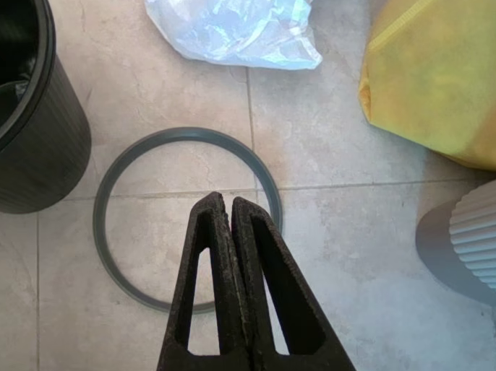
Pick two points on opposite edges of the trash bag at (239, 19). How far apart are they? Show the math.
Actual span ≈ 20.8 cm
Edge pixels: (152, 19), (308, 19)
Apparent span = 308 − 152 = 156 px
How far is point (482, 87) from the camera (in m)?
0.486
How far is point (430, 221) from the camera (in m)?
0.589
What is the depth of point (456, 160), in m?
0.597
